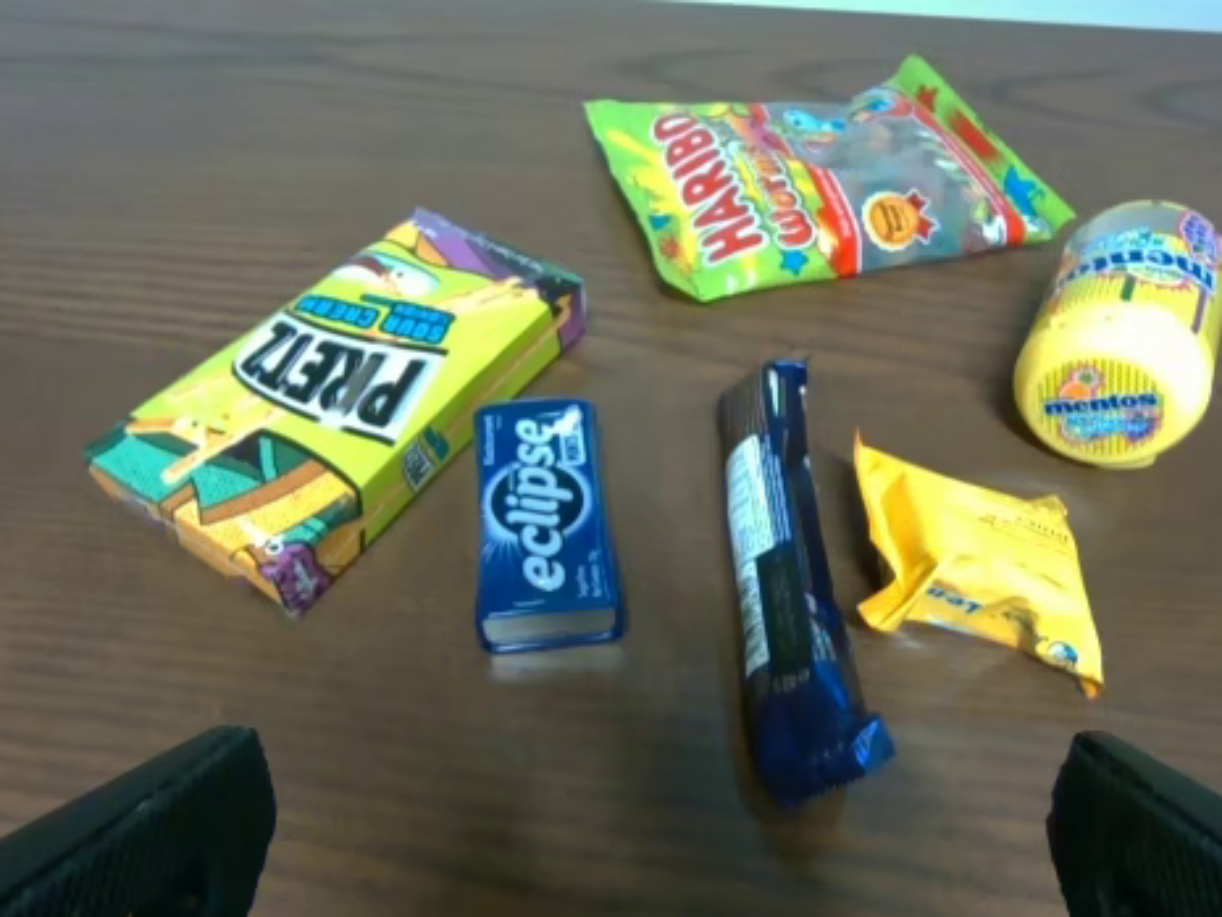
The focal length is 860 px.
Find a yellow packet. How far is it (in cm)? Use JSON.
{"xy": [973, 542], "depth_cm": 22.4}
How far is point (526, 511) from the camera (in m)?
0.244
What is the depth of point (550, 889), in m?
0.201
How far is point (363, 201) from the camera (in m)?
0.384
